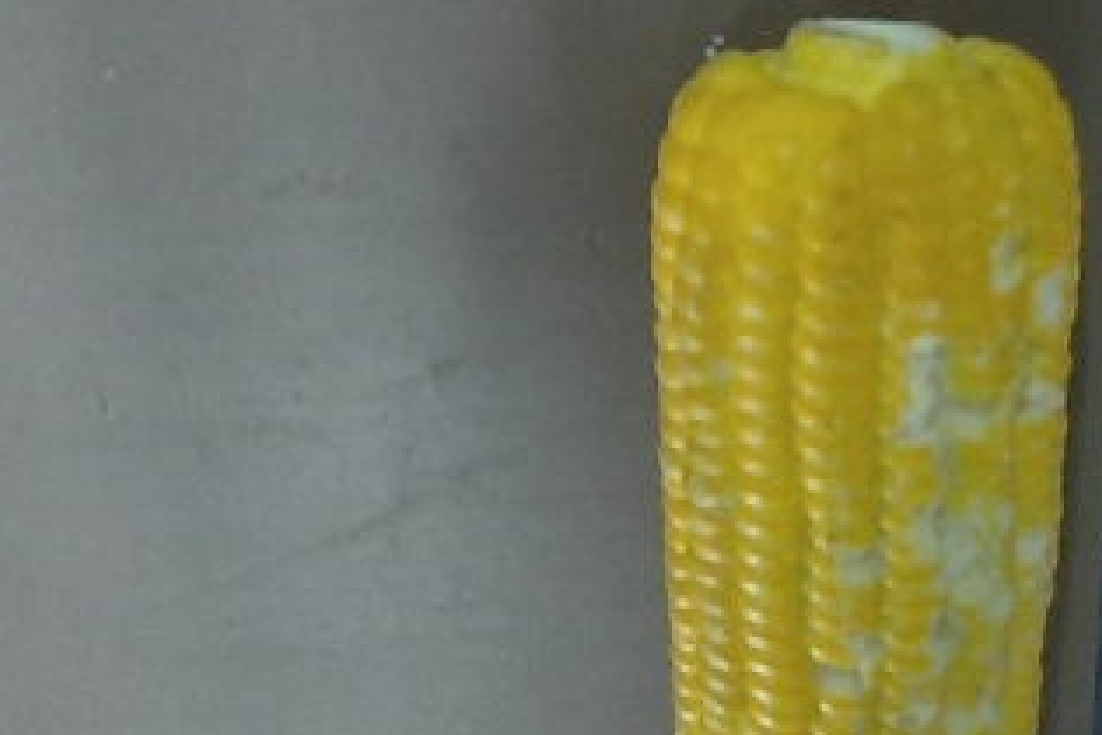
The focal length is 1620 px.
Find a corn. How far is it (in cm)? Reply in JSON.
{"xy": [862, 264], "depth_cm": 18.1}
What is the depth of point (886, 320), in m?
0.183
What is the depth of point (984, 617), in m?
0.203
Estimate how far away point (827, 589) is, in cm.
20.0
